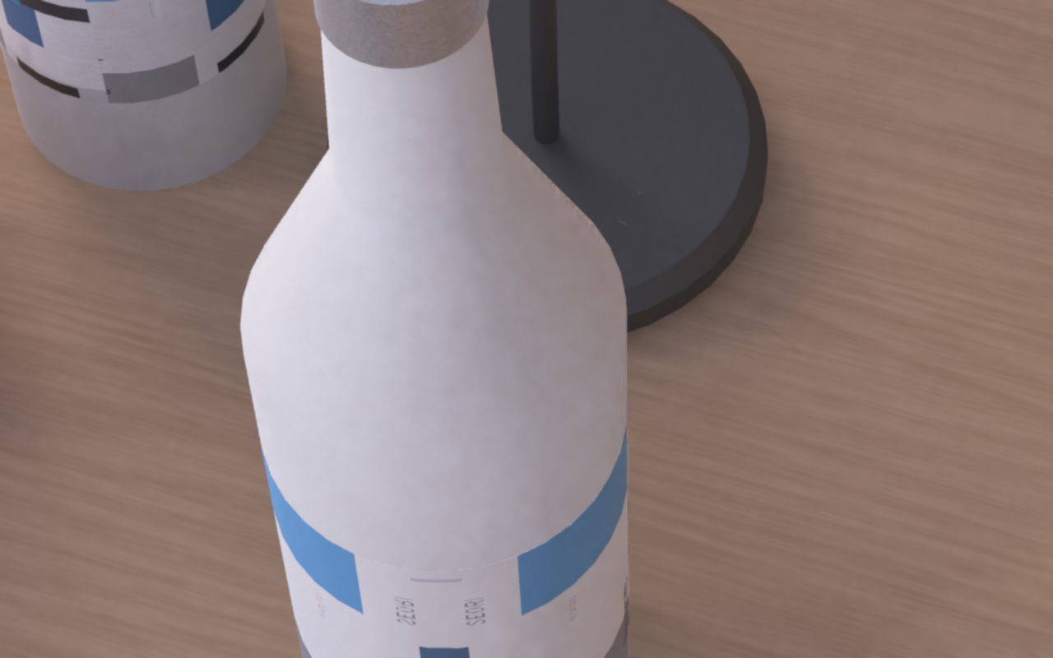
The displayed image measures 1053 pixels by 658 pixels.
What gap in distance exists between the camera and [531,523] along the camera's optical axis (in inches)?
24.85

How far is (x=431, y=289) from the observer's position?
0.583 meters

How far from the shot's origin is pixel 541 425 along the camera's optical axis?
60.8cm

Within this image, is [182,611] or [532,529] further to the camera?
[182,611]

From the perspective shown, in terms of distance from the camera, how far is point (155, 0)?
0.810 metres

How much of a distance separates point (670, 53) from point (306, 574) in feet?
0.838

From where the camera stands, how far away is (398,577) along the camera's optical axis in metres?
0.642

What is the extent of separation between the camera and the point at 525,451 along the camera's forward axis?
1.997 feet

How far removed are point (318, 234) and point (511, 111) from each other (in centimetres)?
27.9

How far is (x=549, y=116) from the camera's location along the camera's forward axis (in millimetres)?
847

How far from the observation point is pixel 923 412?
82.9 cm

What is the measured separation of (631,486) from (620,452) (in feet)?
0.556

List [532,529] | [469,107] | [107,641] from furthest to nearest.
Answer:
[107,641] → [532,529] → [469,107]

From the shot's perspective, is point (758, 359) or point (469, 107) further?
point (758, 359)

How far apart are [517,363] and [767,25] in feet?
1.059

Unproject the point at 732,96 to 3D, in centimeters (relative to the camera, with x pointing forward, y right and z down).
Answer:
(86.4, 5.6, -6.3)

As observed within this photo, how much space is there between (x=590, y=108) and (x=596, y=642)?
0.691ft

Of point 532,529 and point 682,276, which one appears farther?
point 682,276

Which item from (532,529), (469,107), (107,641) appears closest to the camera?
(469,107)

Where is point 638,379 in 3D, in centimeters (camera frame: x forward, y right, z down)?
(83.7, 2.9, 1.3)

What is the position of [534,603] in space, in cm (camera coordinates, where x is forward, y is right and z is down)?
(65.9, 0.2, 5.7)

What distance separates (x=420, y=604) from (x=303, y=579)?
0.035 metres

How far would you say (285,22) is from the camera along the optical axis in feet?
2.972
